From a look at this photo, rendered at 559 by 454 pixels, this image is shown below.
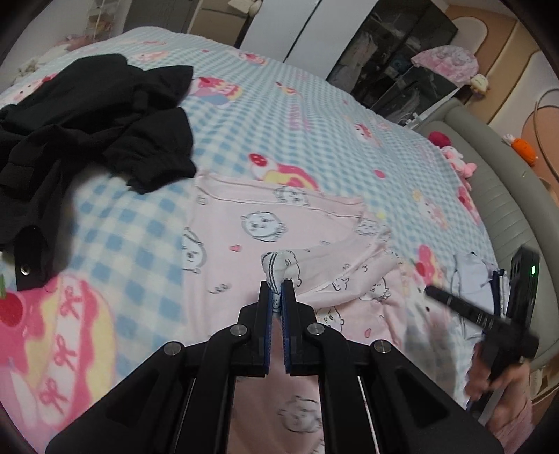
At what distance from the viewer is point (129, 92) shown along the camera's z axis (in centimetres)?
18.2

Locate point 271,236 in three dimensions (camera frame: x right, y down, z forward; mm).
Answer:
(-3, 5, 219)

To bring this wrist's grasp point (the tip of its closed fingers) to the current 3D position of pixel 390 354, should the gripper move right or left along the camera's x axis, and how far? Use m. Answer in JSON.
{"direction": "right", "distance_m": 0.042}

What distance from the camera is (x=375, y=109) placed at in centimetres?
168.3

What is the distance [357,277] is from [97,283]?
0.688 feet

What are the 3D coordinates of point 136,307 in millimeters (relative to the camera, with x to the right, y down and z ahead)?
(-99, 54, 125)

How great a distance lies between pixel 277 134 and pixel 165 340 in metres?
0.38

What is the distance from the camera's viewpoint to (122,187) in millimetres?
177

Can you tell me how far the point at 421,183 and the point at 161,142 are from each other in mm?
773

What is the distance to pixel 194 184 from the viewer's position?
0.706 feet

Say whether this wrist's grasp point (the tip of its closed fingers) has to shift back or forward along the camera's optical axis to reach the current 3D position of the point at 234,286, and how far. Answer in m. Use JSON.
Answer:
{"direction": "forward", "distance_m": 0.043}

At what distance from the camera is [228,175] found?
9.97 inches

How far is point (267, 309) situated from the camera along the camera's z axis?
0.308 feet

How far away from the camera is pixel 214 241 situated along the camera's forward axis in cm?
19.0

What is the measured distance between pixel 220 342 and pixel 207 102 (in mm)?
420

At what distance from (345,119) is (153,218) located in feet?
2.31

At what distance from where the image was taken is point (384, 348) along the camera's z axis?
63 mm

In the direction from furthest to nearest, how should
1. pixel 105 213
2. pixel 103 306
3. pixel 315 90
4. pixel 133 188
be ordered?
pixel 315 90 > pixel 133 188 > pixel 105 213 > pixel 103 306

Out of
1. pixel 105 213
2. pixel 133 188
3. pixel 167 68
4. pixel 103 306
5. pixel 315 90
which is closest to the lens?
pixel 103 306

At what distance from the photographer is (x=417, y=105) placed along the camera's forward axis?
1.59m

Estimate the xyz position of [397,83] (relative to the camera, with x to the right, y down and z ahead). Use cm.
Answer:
(117.0, -140.2, 142.5)

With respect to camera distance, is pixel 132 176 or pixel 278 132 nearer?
pixel 132 176

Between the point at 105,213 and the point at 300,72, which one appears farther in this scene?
the point at 300,72

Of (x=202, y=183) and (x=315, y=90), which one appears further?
(x=315, y=90)

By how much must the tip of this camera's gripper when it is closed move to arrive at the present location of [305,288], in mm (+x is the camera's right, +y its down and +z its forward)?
(22, 6, 17)

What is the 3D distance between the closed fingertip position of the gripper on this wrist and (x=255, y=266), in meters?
0.06

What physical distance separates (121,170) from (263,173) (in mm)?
184
